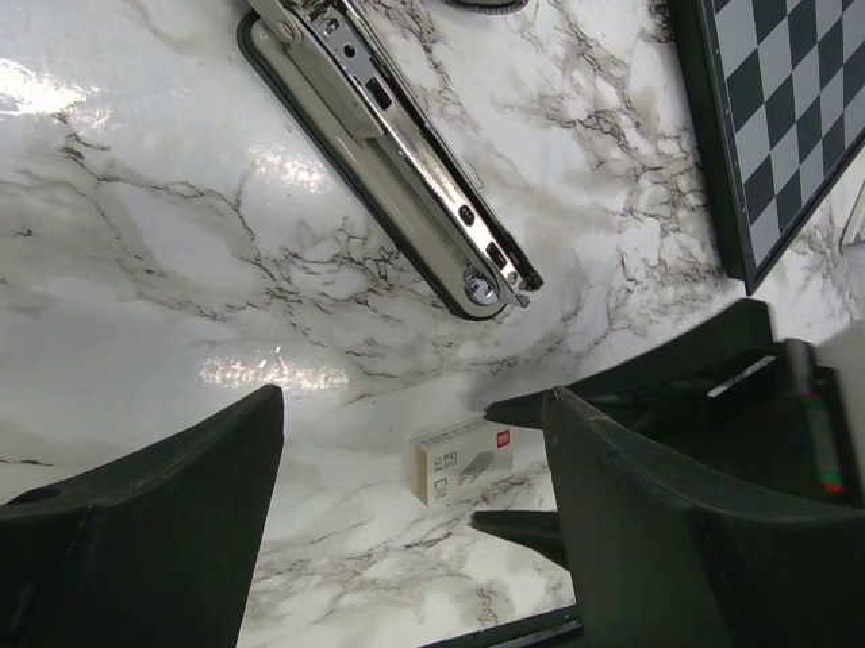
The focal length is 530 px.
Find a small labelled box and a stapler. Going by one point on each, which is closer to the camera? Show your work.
Small labelled box: at (457, 459), depth ≈ 25.6 cm
Stapler: at (314, 50), depth ≈ 16.0 cm
Compare the depths: 16.0 < 25.6
Closer: stapler
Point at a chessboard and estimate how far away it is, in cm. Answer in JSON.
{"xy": [773, 68], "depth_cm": 32.5}
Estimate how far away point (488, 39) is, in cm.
22.5
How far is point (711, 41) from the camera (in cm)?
28.2
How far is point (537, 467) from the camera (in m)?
0.32
